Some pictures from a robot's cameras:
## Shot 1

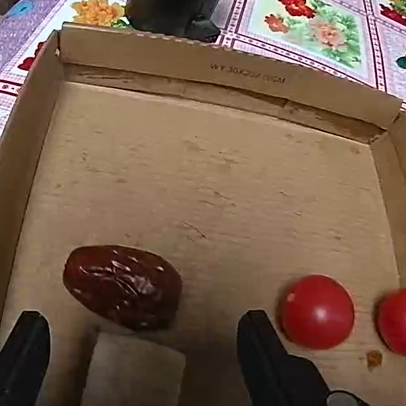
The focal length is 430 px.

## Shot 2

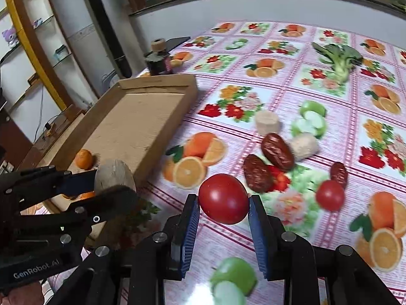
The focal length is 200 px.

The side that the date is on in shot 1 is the left.
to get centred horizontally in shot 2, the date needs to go left.
